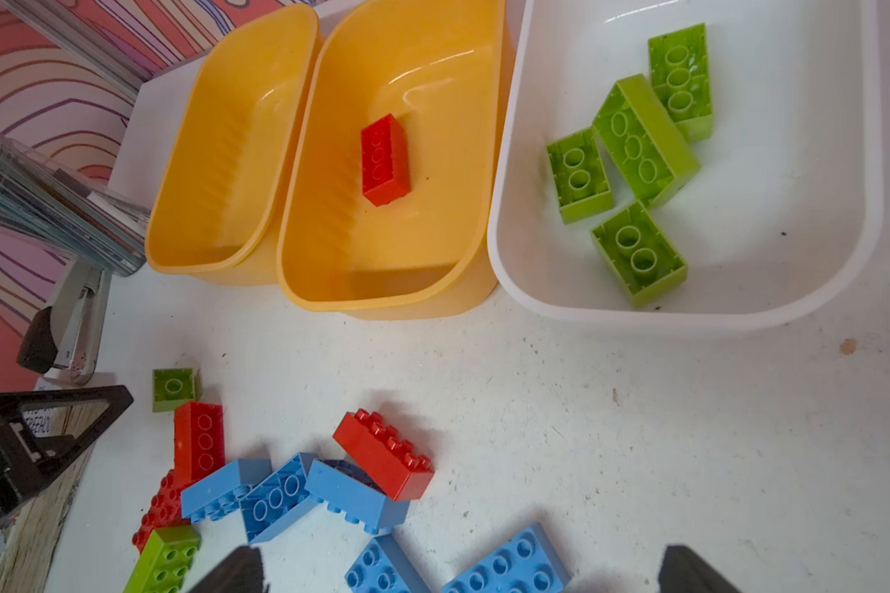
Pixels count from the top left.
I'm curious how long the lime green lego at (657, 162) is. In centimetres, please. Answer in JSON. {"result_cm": 6.8}
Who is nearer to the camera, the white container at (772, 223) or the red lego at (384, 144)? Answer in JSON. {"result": "white container"}
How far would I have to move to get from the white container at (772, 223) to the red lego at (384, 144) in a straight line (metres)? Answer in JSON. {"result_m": 0.272}
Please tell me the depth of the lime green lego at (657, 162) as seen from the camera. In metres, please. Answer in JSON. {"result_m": 0.240}
